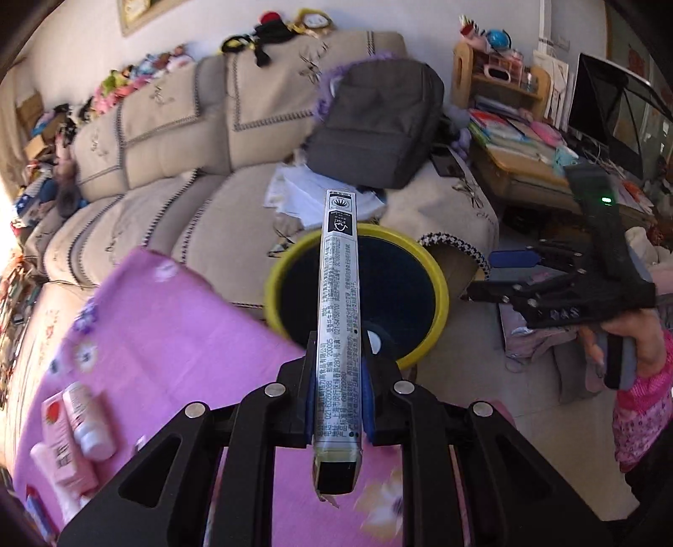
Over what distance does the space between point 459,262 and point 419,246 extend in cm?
30.9

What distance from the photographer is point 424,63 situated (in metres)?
0.512

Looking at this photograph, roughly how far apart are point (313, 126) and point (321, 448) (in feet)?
3.391

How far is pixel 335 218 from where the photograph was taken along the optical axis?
0.140m

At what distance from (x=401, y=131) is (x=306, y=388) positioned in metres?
0.654

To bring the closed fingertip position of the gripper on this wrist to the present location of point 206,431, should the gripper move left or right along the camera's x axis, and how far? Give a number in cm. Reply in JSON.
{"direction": "left", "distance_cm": 3.6}

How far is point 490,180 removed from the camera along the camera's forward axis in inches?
28.35

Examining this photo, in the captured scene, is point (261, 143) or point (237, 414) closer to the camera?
point (237, 414)

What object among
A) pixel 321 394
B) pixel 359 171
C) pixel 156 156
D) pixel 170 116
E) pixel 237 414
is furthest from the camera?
pixel 156 156

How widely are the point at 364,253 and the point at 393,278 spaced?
2.55 inches

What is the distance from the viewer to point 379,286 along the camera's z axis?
0.454 meters

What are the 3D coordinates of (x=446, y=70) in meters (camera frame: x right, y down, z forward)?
(0.532, -0.988, 0.849)

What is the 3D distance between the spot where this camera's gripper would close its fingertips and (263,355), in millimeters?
133

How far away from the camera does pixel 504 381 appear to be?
0.799 metres

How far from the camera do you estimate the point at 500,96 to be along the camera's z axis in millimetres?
803

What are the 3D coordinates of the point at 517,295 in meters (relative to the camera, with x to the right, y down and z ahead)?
(0.140, 0.013, 0.162)

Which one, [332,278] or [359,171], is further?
[359,171]

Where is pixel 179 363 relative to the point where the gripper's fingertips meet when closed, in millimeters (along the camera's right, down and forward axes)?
(-165, 57, 101)

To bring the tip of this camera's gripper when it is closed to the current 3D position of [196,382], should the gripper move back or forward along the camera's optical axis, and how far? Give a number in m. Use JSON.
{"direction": "forward", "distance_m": 0.089}

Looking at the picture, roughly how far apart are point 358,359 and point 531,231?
173.5 cm

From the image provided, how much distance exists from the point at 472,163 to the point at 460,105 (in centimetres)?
29.2

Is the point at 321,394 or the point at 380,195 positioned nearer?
the point at 321,394

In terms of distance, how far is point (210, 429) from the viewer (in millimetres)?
61

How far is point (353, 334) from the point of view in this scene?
0.336ft

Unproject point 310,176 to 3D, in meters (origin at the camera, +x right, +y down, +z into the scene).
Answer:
(-0.067, -0.290, 0.699)

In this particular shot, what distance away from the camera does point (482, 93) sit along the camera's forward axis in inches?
31.54

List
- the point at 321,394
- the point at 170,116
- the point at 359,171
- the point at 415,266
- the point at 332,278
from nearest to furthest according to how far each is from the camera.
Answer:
1. the point at 321,394
2. the point at 332,278
3. the point at 415,266
4. the point at 359,171
5. the point at 170,116
